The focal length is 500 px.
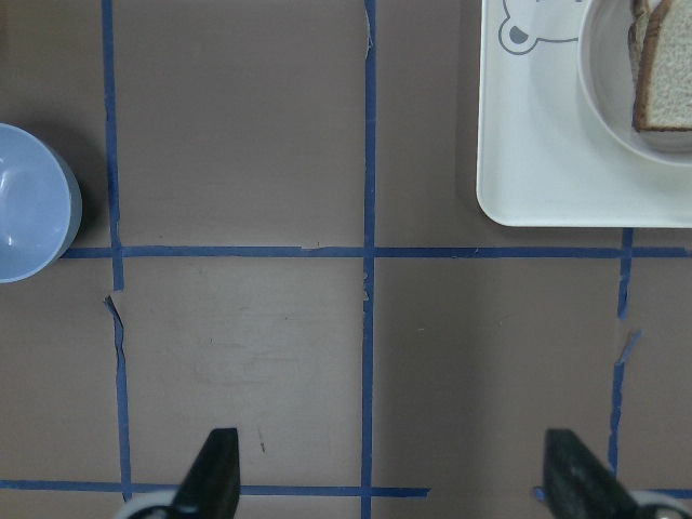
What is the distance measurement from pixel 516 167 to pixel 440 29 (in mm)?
142

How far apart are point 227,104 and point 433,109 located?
0.190 meters

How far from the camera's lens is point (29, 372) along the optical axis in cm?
49.4

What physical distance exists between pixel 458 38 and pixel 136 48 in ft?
0.968

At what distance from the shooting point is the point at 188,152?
46.9 centimetres

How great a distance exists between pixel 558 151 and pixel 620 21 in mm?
127

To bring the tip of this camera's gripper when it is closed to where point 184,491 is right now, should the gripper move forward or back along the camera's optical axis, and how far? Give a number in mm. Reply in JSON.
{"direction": "back", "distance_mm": 48}

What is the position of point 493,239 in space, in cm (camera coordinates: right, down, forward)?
(13.6, -2.1, 47.1)

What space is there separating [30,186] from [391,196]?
0.337 metres

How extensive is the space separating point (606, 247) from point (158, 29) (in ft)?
1.510

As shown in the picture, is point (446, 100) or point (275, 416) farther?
point (275, 416)

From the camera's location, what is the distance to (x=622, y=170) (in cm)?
46.0

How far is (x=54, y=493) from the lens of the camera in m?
0.507

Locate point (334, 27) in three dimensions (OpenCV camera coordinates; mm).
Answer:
(-13, -213, 455)

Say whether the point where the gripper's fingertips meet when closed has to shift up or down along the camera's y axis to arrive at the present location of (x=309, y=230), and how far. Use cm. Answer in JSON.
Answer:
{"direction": "up", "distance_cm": 8.7}

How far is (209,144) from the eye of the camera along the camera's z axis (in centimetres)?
46.8

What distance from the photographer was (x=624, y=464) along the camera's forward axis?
0.487 metres

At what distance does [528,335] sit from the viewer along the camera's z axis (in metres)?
0.478

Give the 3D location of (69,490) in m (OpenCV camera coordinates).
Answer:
(-0.283, 0.232, 0.506)

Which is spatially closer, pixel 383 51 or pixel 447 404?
pixel 383 51

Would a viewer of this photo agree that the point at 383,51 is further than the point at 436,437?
No

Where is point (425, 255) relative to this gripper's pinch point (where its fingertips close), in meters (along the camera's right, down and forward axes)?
(0.060, -0.063, 0.314)

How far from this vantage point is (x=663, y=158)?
0.443 meters

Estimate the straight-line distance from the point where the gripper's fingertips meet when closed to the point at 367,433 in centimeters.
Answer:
35.0

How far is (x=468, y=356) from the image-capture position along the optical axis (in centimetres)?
48.2
